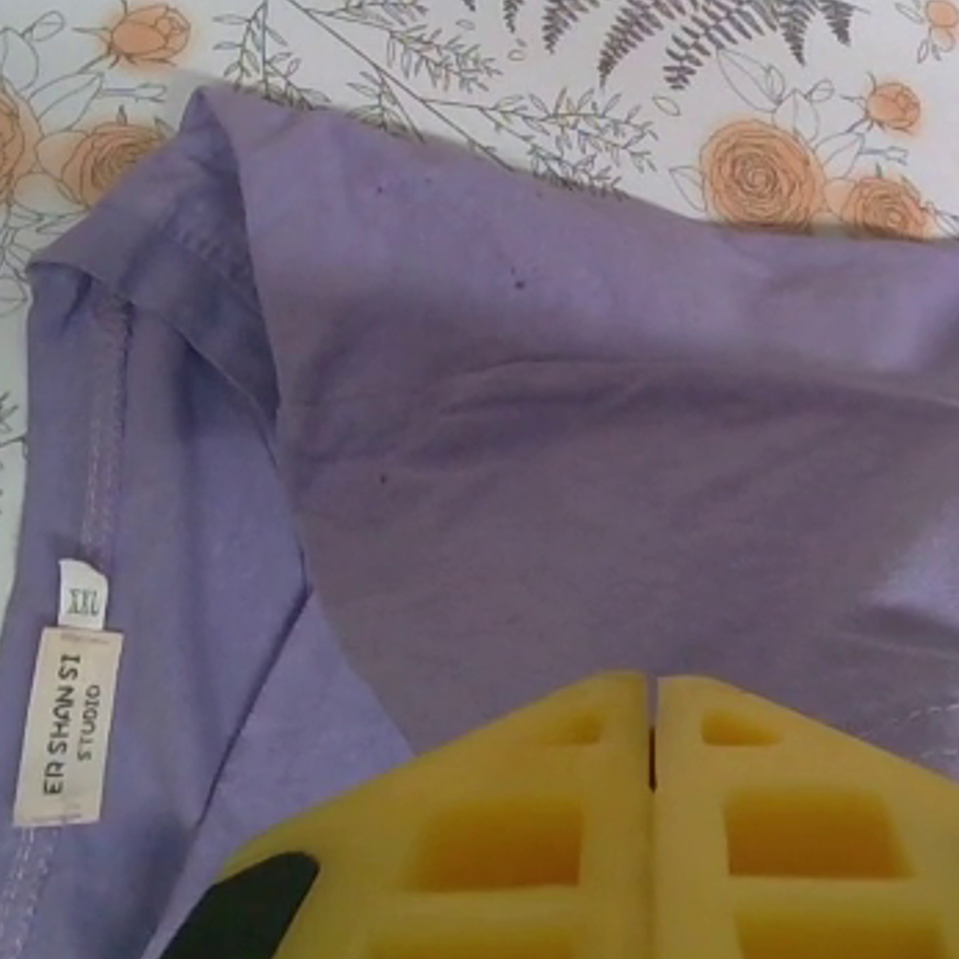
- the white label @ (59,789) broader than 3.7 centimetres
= No
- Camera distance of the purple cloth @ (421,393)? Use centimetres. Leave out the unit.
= 26.4
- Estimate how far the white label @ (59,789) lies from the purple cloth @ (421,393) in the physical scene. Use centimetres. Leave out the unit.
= 11.5
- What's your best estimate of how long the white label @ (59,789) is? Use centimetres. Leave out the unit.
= 4.0
